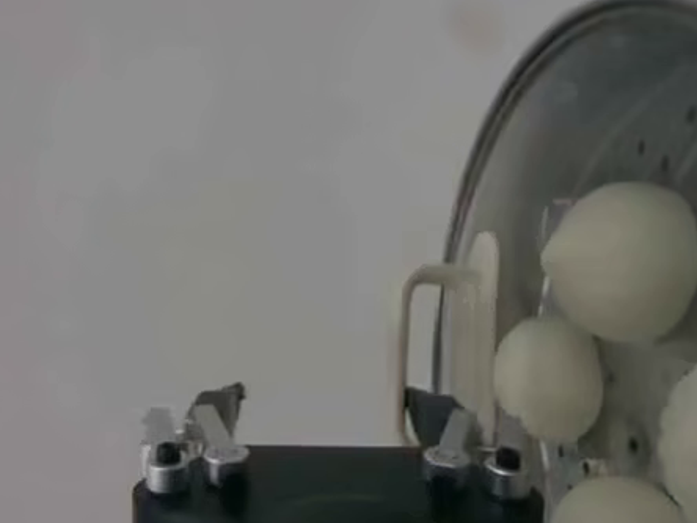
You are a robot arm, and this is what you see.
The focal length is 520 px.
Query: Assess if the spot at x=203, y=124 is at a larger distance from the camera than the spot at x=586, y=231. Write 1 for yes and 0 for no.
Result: 1
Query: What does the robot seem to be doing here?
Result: Gripping or reaching for a handle
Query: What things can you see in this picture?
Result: A black gripper with metal joints, several pale rounded bun-like items, a round metal steamer-like piece with small holes, and a cream-coloured handle, against a plain pale surface.
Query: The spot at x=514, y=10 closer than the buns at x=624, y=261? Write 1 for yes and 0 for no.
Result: 0
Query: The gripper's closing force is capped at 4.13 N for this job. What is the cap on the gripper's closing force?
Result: The closing force is capped at 4.13 N.
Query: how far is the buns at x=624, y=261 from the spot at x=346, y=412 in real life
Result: 378 mm
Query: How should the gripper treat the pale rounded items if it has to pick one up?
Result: Grip it gently and avoid squeezing, in case it is soft and gets dented.
